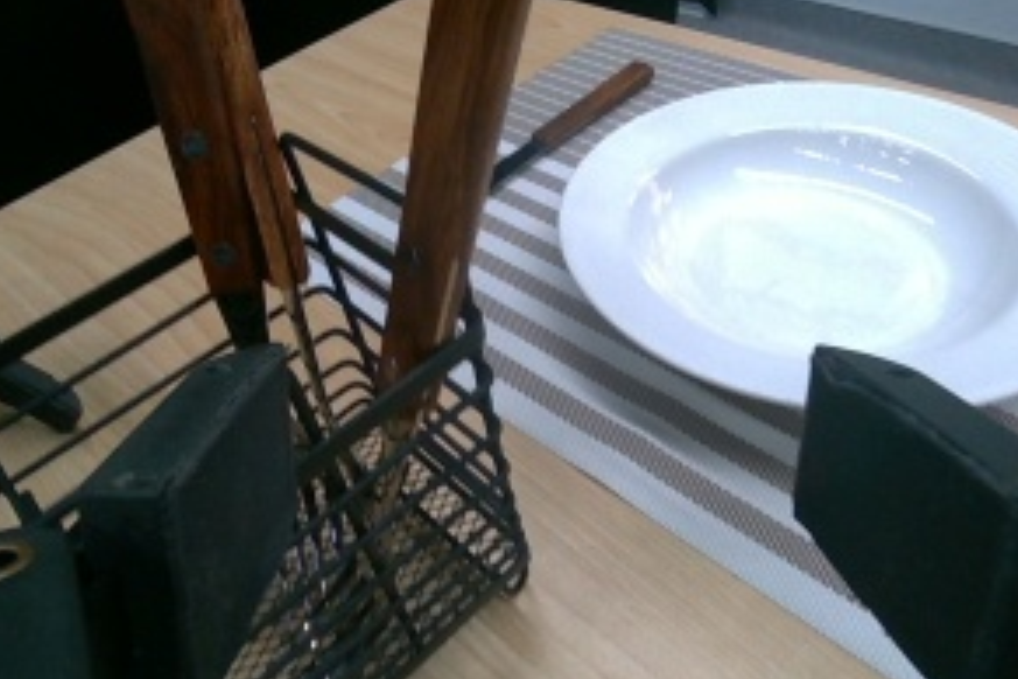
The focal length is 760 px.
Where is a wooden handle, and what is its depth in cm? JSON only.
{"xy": [446, 180], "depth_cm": 12.6}
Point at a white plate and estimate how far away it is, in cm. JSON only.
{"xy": [802, 215], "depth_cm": 35.3}
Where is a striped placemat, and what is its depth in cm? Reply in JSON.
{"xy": [683, 446], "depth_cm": 28.1}
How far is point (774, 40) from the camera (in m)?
1.79
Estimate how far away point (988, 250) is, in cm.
30.7
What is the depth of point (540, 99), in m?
0.47
